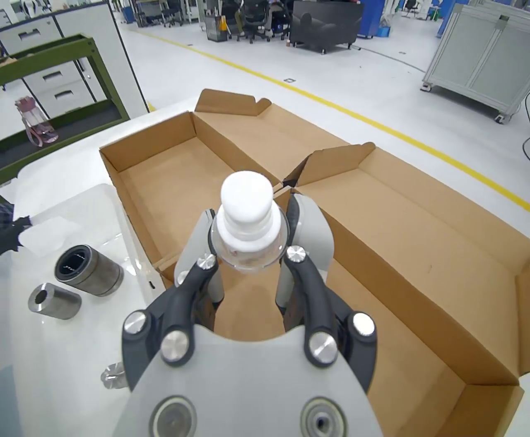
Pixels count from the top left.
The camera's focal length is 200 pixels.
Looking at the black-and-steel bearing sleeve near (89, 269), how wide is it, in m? 0.055 metres
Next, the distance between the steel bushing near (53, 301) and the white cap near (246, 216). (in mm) 326 millimetres
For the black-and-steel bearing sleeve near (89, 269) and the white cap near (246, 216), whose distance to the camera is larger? the black-and-steel bearing sleeve
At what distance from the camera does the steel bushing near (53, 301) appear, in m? 0.237 metres
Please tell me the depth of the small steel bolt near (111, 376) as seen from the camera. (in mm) 193 millimetres
